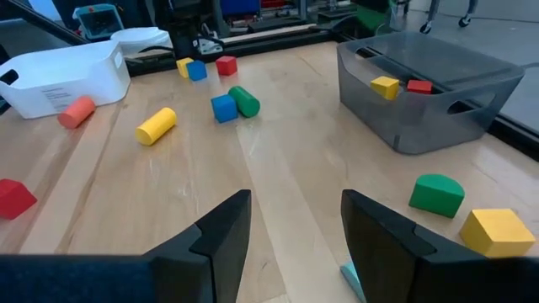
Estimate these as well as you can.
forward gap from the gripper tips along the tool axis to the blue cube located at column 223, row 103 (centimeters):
31.0
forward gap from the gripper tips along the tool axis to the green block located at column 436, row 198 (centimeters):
11.9
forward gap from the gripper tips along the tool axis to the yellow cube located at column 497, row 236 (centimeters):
6.9
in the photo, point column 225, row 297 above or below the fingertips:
below
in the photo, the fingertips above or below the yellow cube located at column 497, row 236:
above
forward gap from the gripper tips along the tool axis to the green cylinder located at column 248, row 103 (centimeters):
31.5
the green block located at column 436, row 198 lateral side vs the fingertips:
right
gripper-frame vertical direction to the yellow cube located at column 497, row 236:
down
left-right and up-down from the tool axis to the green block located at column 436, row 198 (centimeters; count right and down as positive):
13.9, 6.8
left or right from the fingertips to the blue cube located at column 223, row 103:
left
